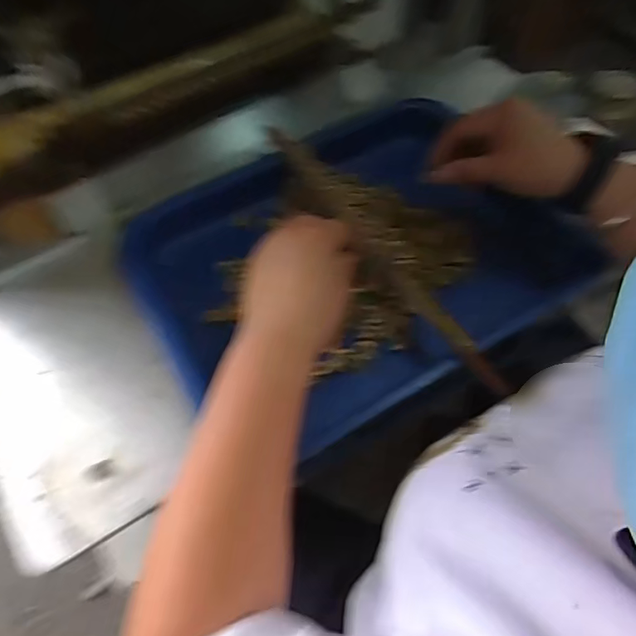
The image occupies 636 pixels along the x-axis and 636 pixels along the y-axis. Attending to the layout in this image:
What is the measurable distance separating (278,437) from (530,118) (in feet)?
1.021

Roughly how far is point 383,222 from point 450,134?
0.355 ft

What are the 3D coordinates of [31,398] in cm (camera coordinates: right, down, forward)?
(-25.3, 7.1, 44.2)

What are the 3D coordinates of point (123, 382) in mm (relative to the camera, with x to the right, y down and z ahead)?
(-169, 56, 436)

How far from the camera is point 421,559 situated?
9.39 inches

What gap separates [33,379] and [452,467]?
0.377 meters

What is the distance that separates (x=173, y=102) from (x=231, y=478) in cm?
38.9

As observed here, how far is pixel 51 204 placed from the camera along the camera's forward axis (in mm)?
545

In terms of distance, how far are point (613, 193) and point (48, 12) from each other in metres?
0.875

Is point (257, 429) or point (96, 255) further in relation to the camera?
point (96, 255)

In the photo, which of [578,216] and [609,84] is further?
[609,84]

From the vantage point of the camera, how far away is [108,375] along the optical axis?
0.446 metres

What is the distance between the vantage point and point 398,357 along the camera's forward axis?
435 mm

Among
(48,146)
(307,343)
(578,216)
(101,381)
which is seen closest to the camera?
(307,343)

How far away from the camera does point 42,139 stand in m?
0.615

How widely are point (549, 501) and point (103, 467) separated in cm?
33.0

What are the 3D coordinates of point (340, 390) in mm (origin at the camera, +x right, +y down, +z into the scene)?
(19, 62, 425)

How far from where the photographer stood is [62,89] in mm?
437

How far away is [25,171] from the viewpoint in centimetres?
66.9

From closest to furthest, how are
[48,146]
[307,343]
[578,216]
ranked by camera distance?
[307,343], [578,216], [48,146]

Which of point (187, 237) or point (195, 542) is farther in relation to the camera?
point (187, 237)

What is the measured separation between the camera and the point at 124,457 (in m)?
0.407

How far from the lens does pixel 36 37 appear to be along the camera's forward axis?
0.392m
